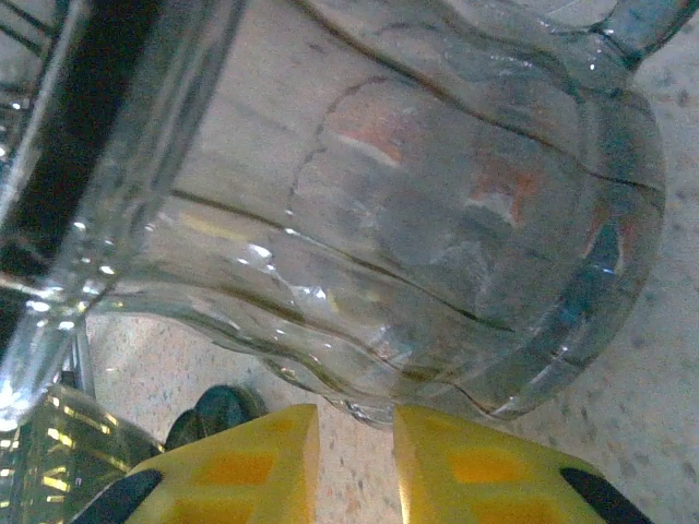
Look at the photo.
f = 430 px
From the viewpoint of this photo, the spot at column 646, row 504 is 3.2 inches away.
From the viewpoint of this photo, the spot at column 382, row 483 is 4.9 inches away.
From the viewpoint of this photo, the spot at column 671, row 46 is 3.8 inches away.
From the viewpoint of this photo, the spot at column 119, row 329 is 13.1 inches away.
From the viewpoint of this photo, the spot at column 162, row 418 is 9.4 inches away.
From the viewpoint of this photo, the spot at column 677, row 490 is 3.1 inches away.
